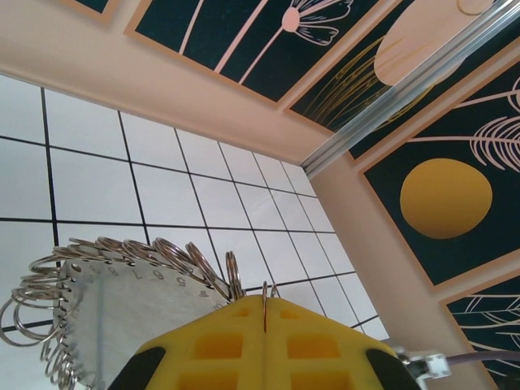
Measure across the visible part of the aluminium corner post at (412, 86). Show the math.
Actual size ≈ 5.5 cm
Edge pixels: (404, 77), (419, 95)
Size in pixels = √((419 - 404)² + (95 - 77)²) = 23 px
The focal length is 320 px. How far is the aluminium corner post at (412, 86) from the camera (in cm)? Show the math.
Distance = focal length × actual size / size in pixels = 320 × 5.5 / 23 = 76.5 cm
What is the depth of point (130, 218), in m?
0.389
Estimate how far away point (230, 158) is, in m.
0.630
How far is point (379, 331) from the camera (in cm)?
64.6
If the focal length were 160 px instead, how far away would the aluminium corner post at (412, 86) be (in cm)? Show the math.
Distance = focal length × actual size / size in pixels = 160 × 5.5 / 23 = 38.3 cm
